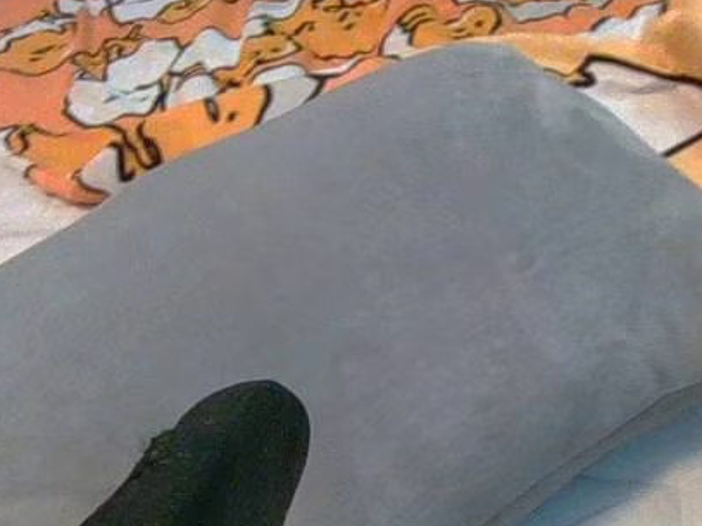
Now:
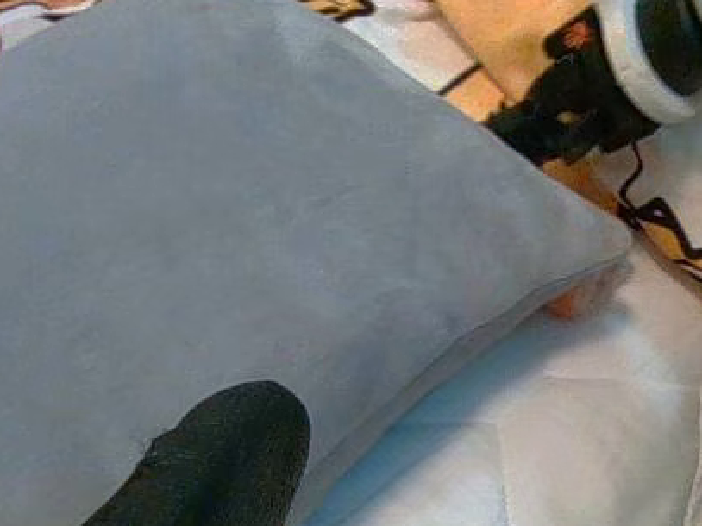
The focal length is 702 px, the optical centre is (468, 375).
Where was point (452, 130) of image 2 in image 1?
[685, 198]
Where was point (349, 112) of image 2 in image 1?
[591, 175]
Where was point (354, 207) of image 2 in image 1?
[588, 262]
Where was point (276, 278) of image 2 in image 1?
[514, 317]
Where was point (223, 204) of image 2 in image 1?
[475, 245]
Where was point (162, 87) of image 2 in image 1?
[433, 139]
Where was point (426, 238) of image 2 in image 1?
[651, 298]
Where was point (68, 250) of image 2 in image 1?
[344, 270]
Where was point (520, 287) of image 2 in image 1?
out of view
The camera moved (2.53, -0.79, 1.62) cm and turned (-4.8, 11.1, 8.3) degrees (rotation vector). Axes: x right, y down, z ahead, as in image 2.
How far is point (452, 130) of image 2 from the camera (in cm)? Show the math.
Same point in image 1: (685, 198)
Lens distortion: small
Corrected for the turn = (685, 198) rotated by (4.8, -11.1, -8.3) degrees = (515, 122)
Parallax in x = 515 - 452 = 63 px
Pixels from centre = 515 - 468 = 47 px
Depth = (focal length * move right - pixels from centre * move ahead) / parallax = (702 * 2.53 - 47 * 1.62) / 63 = (1776.06 - 76.14) / 63 = 1699.92 / 63 = 27.0 cm
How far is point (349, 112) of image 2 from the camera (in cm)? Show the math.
Same point in image 1: (591, 175)
Lens distortion: small
Corrected for the turn = (591, 175) rotated by (4.8, -11.1, -8.3) degrees = (421, 106)
Parallax in x = 421 - 349 = 72 px
Pixels from centre = 421 - 468 = -47 px
Depth = (focal length * move right - pixels from centre * move ahead) / parallax = (702 * 2.53 - (-47) * 1.62) / 72 = (1776.06 - (-76.14)) / 72 = 1852.2 / 72 = 25.7 cm
